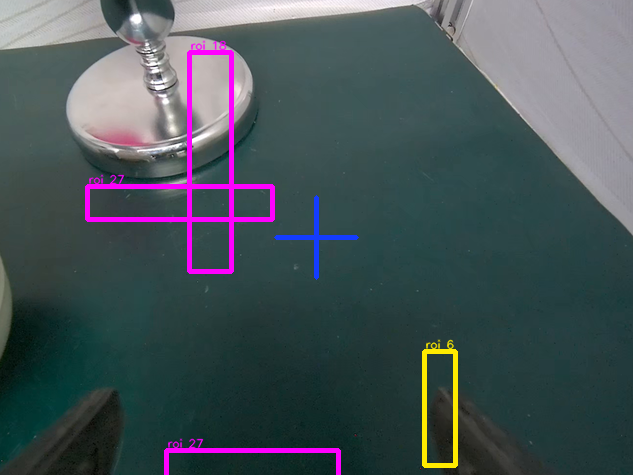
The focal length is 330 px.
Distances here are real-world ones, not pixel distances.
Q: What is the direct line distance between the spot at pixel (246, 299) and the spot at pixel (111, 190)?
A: Roughly 129mm in a straight line.
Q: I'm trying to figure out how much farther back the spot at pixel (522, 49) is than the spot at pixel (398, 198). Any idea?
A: 101mm.
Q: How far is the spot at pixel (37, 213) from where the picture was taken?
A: That's 195mm.
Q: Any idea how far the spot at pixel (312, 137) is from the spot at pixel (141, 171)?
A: Close to 136mm.
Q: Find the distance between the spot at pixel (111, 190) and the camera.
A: About 214mm from the camera.
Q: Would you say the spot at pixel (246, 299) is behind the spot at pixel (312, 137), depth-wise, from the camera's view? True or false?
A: False.
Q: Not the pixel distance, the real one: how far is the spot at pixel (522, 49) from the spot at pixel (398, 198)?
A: Somewhere around 220mm.
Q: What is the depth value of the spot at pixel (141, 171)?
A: Depth: 220mm.
